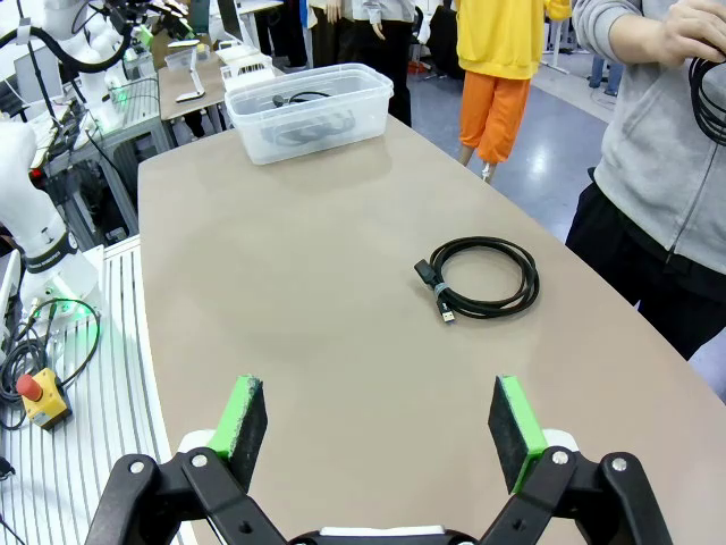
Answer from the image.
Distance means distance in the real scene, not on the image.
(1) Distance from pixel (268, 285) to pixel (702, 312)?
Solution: 0.728 m
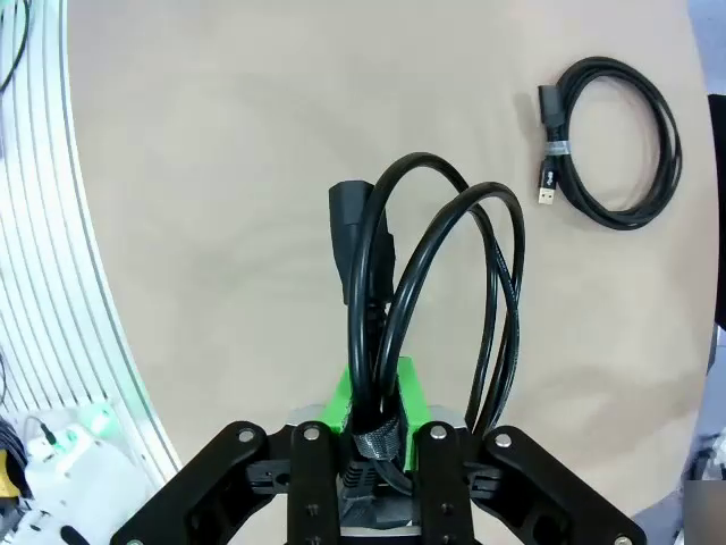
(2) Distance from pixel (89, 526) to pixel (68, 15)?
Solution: 0.554 m
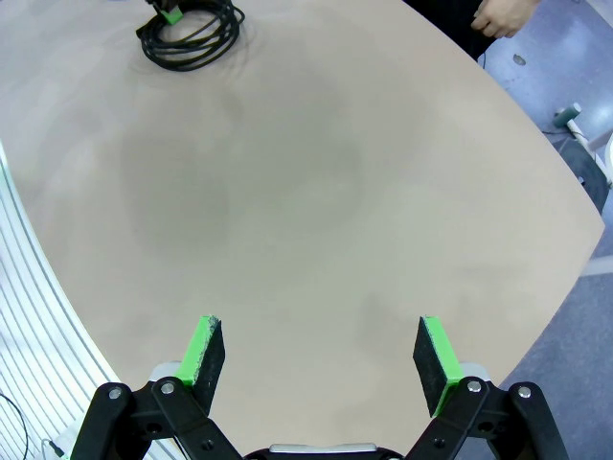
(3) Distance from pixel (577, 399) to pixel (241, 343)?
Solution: 1.740 m
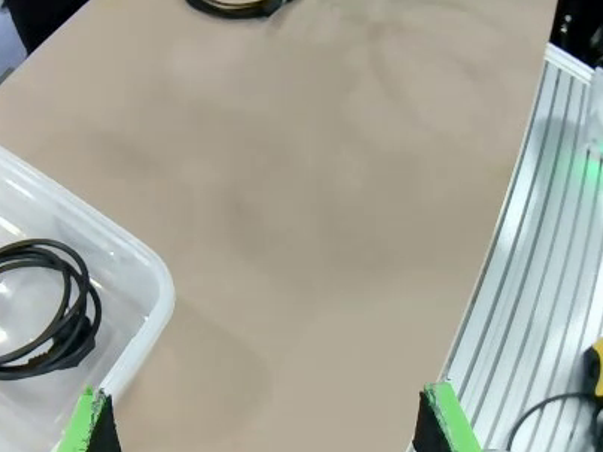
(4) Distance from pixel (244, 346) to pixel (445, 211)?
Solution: 0.267 m
